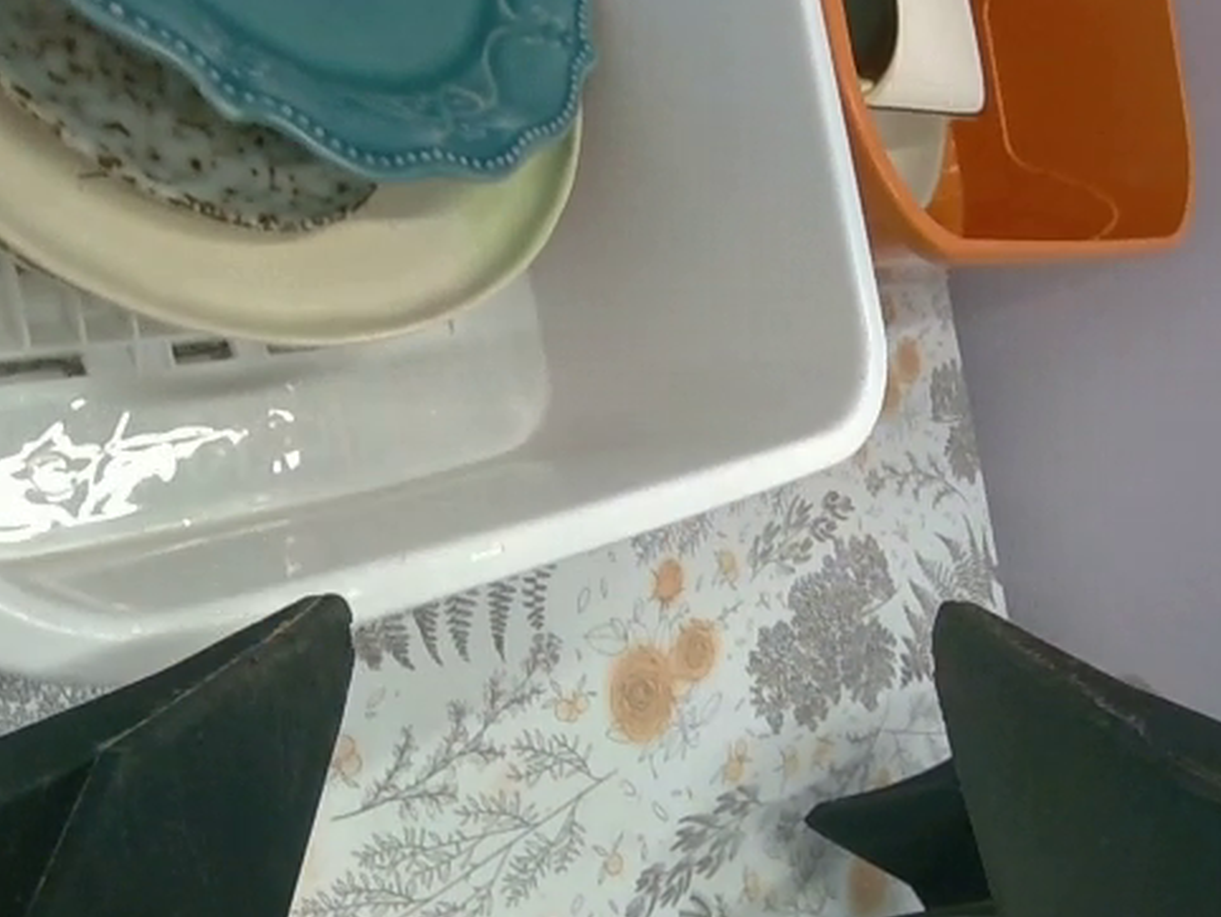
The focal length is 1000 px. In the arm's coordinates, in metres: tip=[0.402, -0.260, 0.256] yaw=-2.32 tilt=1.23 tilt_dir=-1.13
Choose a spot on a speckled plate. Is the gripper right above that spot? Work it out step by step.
Speckled plate: pixel (125, 110)
Where the gripper would land: (104, 652)
Error right in the picture ≈ -0.035 m, ignoring height (the point only appears right of the landing spot because of the viewpoint)
Error up in the picture ≈ 0.136 m
Picture right, in the arm's axes = (cos(yaw), sin(yaw)) = (cos(-2.32), sin(-2.32)) = (-0.681, -0.732)
Picture up, in the arm's axes = (-sin(yaw), cos(yaw)) = (0.732, -0.681)
Move = error right · picture right + error up · picture up = -0.035 · (-0.681, -0.732) + 0.136 · (0.732, -0.681) = (0.123, -0.067) m
New position = tip + move = (0.402, -0.260) + (0.123, -0.067) = (0.525, -0.327) m
Length of the move = √(0.123² + (-0.067)²) = 0.140 m
Lined up (within 0.02 m)? 0.140 ≥ 0.02, so no
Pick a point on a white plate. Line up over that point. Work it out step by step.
White plate: pixel (434, 244)
Where the gripper would land: (104, 652)
Error right in the picture ≈ 0.050 m
Error up in the picture ≈ 0.123 m
Picture right, in the arm's axes = (cos(yaw), sin(yaw)) = (cos(-2.32), sin(-2.32)) = (-0.681, -0.732)
Picture up, in the arm's axes = (-sin(yaw), cos(yaw)) = (0.732, -0.681)
Move = error right · picture right + error up · picture up = 0.050 · (-0.681, -0.732) + 0.123 · (0.732, -0.681) = (0.056, -0.120) m
New position = tip + move = (0.402, -0.260) + (0.056, -0.120) = (0.458, -0.380) m
Length of the move = √(0.056² + (-0.120)²) = 0.132 m
Lined up before the move (within 0.02 m)? 0.132 ≥ 0.02, so no
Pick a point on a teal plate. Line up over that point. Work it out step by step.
Teal plate: pixel (401, 24)
Where the gripper would land: (104, 652)
Error right in the picture ≈ 0.029 m
Error up in the picture ≈ 0.182 m
Picture right, in the arm's axes = (cos(yaw), sin(yaw)) = (cos(-2.32), sin(-2.32)) = (-0.681, -0.732)
Picture up, in the arm's axes = (-sin(yaw), cos(yaw)) = (0.732, -0.681)
Move = error right · picture right + error up · picture up = 0.029 · (-0.681, -0.732) + 0.182 · (0.732, -0.681) = (0.113, -0.145) m
New position = tip + move = (0.402, -0.260) + (0.113, -0.145) = (0.515, -0.405) m
Length of the move = √(0.113² + (-0.145)²) = 0.184 m
Lined up before the move (within 0.02 m)? 0.184 ≥ 0.02, so no
